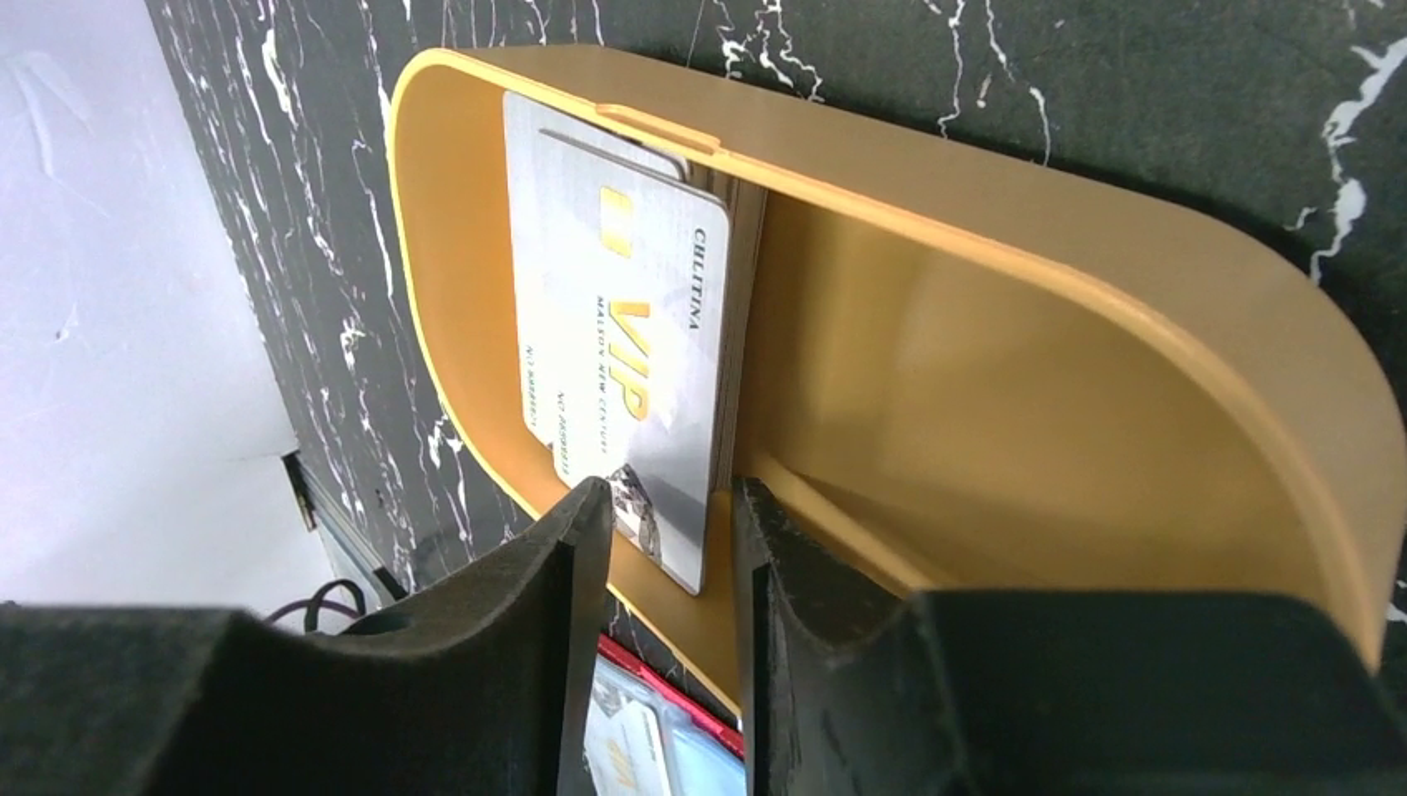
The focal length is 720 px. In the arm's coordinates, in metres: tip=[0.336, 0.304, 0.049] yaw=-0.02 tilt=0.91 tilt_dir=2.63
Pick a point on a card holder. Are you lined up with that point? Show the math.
Card holder: pixel (1067, 402)
Spot straight below the gripper: (672, 487)
Offset right in the image ≈ 0.063 m
Offset up in the image ≈ 0.035 m
Image right, in the arm's axes = (cos(yaw), sin(yaw)) = (cos(-0.02), sin(-0.02)) = (1.000, -0.020)
Image up, in the arm's axes = (-sin(yaw), cos(yaw)) = (0.020, 1.000)
Move = offset right · image right + offset up · image up = 0.063 · (1.000, -0.020) + 0.035 · (0.020, 1.000) = (0.064, 0.034) m
Goal = tip + move = (0.336, 0.304) + (0.064, 0.034) = (0.400, 0.338) m
Length of the move = √(0.064² + 0.034²) = 0.072 m
Lined up (within 0.02 m)? 0.072 ≥ 0.02, so no
